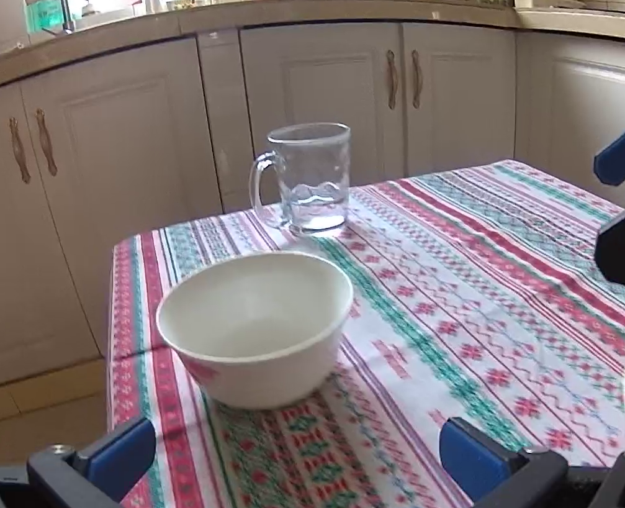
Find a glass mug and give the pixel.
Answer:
[310,181]

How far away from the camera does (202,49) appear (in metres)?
0.865

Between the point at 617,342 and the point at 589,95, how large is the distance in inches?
36.44

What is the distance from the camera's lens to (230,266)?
298 mm

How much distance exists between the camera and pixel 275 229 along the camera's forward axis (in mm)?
474

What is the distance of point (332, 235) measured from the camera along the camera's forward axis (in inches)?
17.69

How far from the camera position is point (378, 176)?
1126 millimetres

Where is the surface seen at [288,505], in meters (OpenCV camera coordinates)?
(-0.010, 0.114, 0.190)

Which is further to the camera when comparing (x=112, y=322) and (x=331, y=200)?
(x=331, y=200)

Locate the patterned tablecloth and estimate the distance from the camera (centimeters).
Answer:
(427,299), 33.6 centimeters

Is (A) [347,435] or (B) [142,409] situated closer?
(A) [347,435]

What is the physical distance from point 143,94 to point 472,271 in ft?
2.496

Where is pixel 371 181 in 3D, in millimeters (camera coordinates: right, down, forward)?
(144, -179, 1124)

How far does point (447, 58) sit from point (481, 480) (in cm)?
114.3

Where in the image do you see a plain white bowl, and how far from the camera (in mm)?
(257, 324), 295 mm

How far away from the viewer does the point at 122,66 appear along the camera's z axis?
81.8 centimetres

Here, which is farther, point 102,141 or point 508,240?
point 102,141

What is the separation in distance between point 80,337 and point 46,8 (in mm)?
946

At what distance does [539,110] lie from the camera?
1.108 m

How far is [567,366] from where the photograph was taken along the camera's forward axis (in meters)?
0.252
